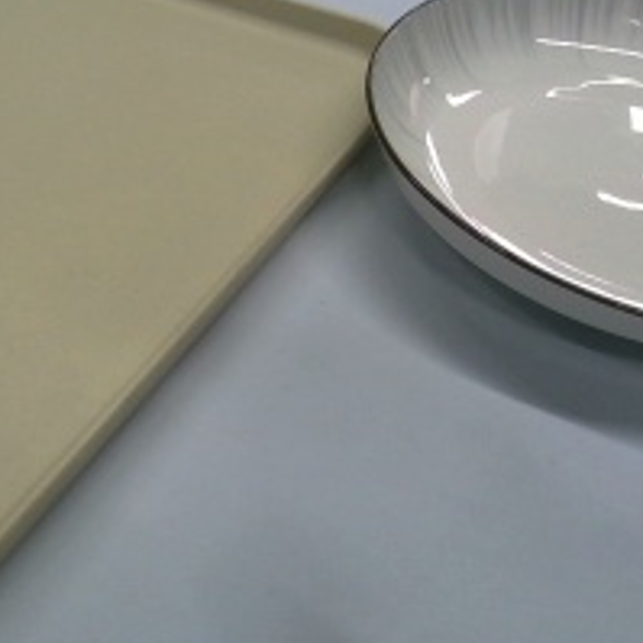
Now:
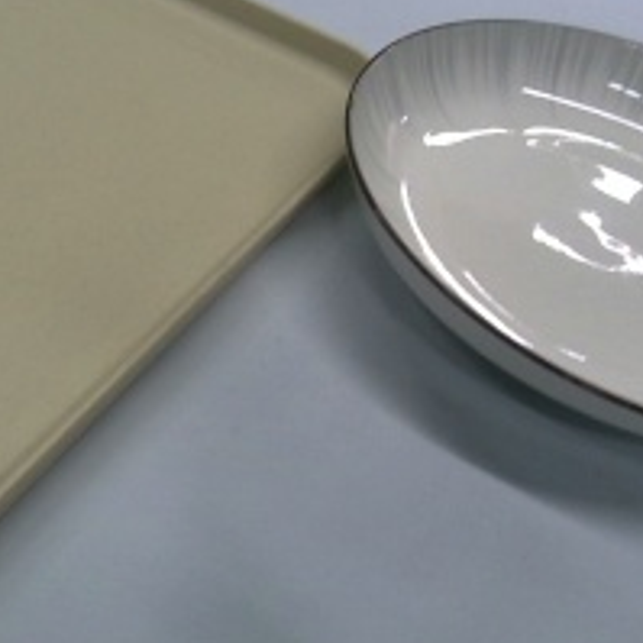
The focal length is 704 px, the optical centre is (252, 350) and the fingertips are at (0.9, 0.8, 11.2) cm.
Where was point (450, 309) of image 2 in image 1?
[490, 257]
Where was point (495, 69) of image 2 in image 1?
[517, 23]
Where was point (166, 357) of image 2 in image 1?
[214, 328]
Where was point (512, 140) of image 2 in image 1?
[539, 90]
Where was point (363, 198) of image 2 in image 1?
[393, 164]
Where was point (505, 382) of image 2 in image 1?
[554, 321]
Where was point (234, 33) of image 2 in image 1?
[252, 26]
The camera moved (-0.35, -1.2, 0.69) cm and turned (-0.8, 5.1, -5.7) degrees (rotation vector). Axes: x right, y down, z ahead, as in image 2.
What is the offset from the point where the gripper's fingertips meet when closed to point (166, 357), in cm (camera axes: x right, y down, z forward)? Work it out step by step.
Same point in image 1: (214, 328)
Lens distortion: small
With the camera's turn undone = (214, 328) rotated by (0.8, -5.1, 5.7) degrees = (154, 311)
Parallax in y = 311 − 357 = -46 px
Pixels from centre = 311 − 350 = -39 px
Depth = (focal length × move down − pixels from centre × move ahead) ÷ parallax = (704 × (-1.2) − (-39) × 0.69) ÷ (-46) = (-844.8 − (-26.91)) ÷ (-46) = -817.89 ÷ (-46) = 17.8 cm
Right of the camera = (x − centre x) × depth ÷ focal length = (166 − 252) × 17.8 ÷ 704 = -2.2 cm
Down from the camera = (y − centre y) × depth ÷ focal length = (357 − 350) × 17.8 ÷ 704 = 0.2 cm
Offset = (right, down, depth) − fingertips = (-2.2, 0.2, 17.8) − (0.9, 0.8, 11.2) = (-3.1, -0.6, 6.6) cm
If I closed now, would that point be between the fingertips? no
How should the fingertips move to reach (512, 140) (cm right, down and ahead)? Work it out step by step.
Same point in image 1: (539, 90)
Lens distortion: small
With the camera's turn undone = (539, 90) rotated by (0.8, -5.1, 5.7) degrees = (493, 114)
Parallax in y = 114 − 140 = -26 px
Pixels from centre = 114 − 350 = -236 px
Depth = (focal length × move down − pixels from centre × move ahead) ÷ parallax = (704 × (-1.2) − (-236) × 0.69) ÷ (-26) = (-844.8 − (-162.84)) ÷ (-26) = -681.96 ÷ (-26) = 26.2 cm
Right of the camera = (x − centre x) × depth ÷ focal length = (512 − 252) × 26.2 ÷ 704 = 9.7 cm
Down from the camera = (y − centre y) × depth ÷ focal length = (140 − 350) × 26.2 ÷ 704 = -7.8 cm
Offset = (right, down, depth) − fingertips = (9.7, -7.8, 26.2) − (0.9, 0.8, 11.2) = (8.8, -8.6, 15.0) cm
If I closed now, would that point be between the fingertips? no
